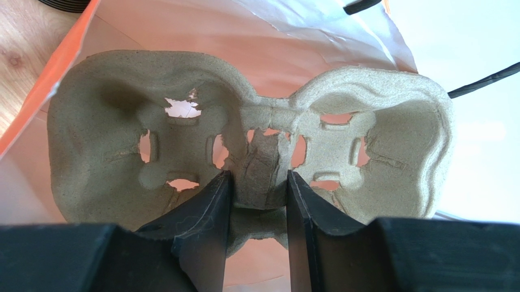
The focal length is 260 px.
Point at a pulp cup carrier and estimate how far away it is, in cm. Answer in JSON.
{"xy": [122, 121], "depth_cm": 14.2}
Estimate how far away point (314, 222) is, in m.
0.075
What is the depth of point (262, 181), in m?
0.122
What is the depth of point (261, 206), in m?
0.126
